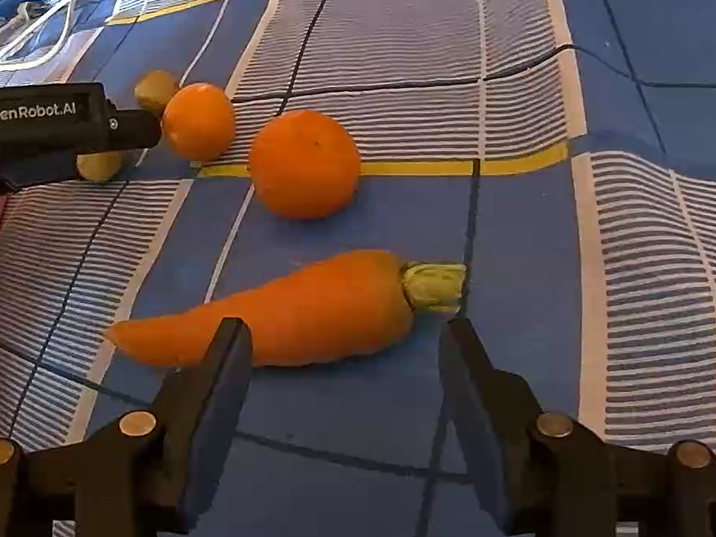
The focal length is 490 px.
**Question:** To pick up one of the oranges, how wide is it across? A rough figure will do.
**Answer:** 34 millimetres

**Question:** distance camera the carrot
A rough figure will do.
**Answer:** 138 millimetres

